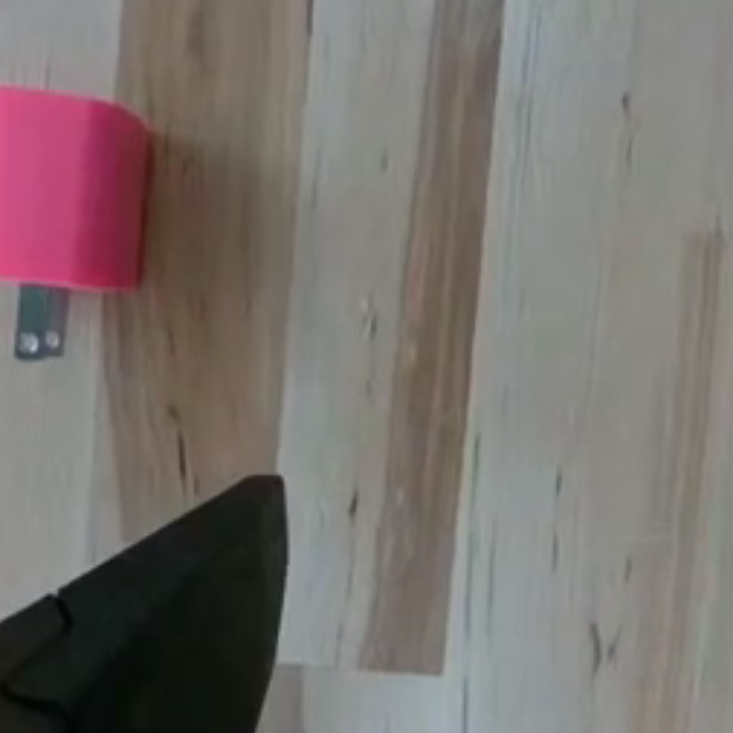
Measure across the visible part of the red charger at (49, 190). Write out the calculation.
Actual size ~ 5.6 cm
Endpoints: (33, 359), (59, 93)
Apparent size = sqrt((59 - 33)**2 + (359 - 93)**2) = 267 px
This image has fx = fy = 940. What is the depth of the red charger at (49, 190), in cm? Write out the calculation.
Distance from the camera = focal length * actual size / apparent size = 940 * 5.6 / 267 = 19.7 cm
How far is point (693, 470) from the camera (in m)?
0.23
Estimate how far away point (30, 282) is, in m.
0.19
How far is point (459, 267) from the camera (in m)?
0.22
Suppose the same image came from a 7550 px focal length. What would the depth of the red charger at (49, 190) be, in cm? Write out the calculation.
Distance from the camera = focal length * actual size / apparent size = 7550 * 5.6 / 267 = 158.4 cm
